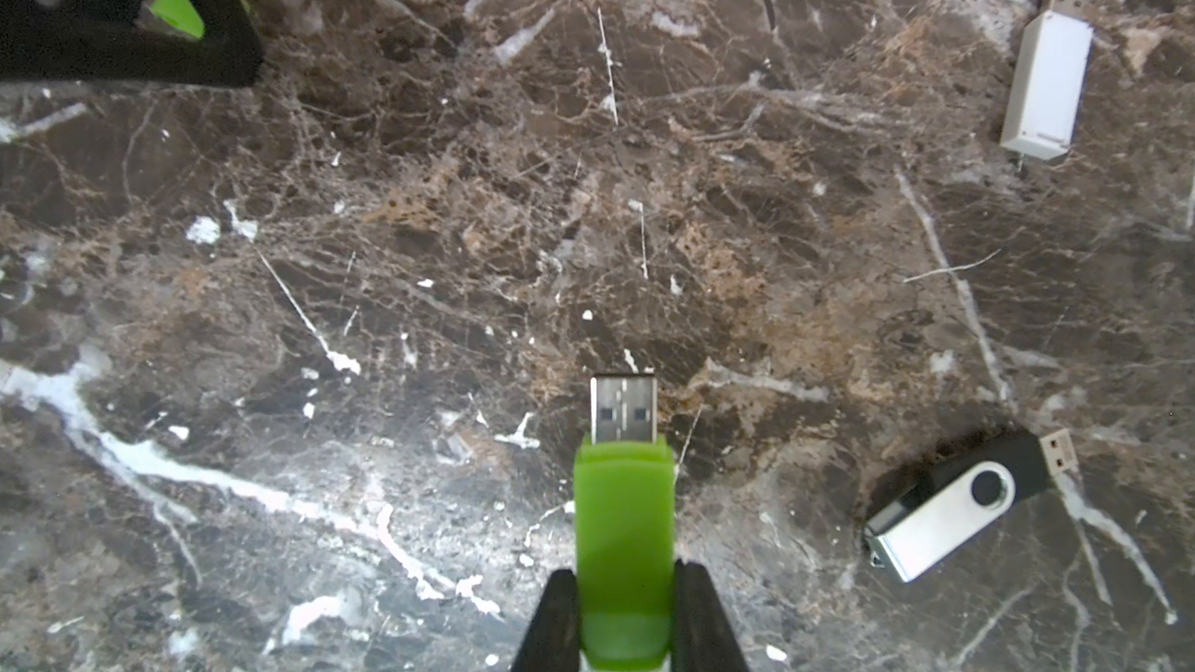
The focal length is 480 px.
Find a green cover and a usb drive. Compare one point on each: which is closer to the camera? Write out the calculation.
Green cover: at (623, 472), depth ~ 8.6 cm
Usb drive: at (969, 490), depth ~ 15.0 cm
Compare the depths: 8.6 < 15.0
Answer: green cover
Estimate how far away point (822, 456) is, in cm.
15.8
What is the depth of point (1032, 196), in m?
0.163
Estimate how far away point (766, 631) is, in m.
0.156
